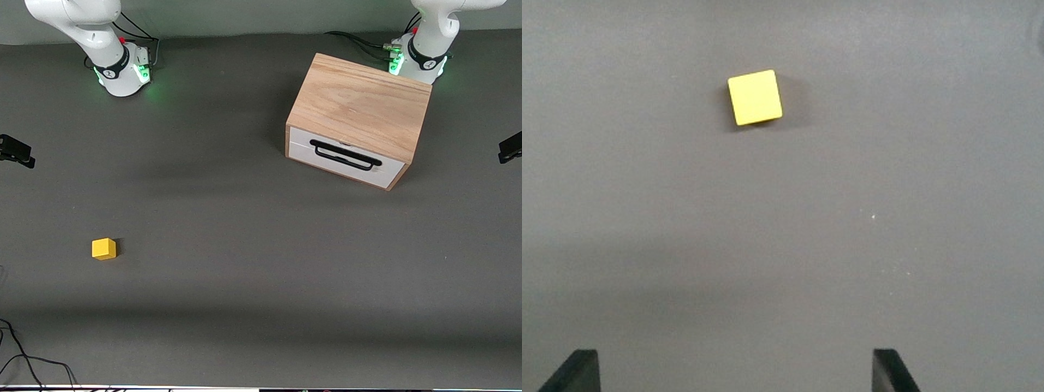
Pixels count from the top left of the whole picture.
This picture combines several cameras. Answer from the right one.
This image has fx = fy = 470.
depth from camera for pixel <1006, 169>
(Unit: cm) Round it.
56
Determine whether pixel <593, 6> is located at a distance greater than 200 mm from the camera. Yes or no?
Yes.
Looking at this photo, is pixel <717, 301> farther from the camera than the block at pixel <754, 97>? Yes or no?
Yes.
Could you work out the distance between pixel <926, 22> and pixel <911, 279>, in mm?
305
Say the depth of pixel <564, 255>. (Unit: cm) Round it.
57
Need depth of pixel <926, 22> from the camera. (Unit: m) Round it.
0.53
